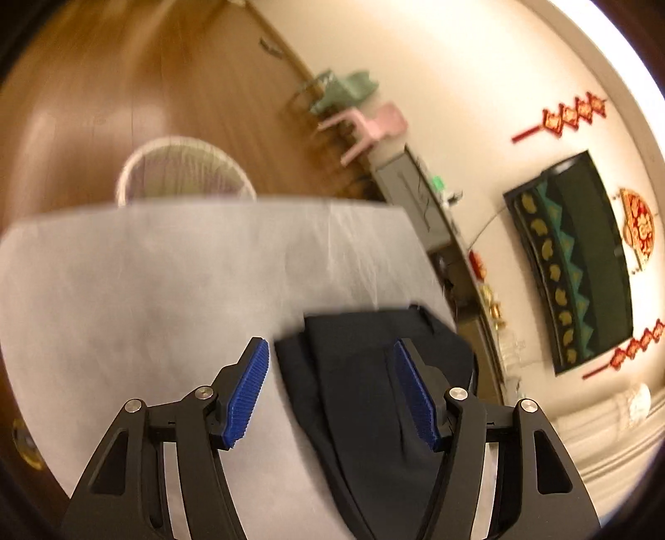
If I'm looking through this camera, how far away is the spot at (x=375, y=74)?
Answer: 142.2 centimeters
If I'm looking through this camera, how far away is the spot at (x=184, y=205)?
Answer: 18.5 centimeters
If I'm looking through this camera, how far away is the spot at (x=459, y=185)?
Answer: 144.8 centimeters
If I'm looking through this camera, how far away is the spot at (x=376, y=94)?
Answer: 148.7 centimeters
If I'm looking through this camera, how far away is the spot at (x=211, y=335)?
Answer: 16.1 centimeters
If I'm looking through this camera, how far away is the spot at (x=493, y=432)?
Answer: 5.6 centimeters
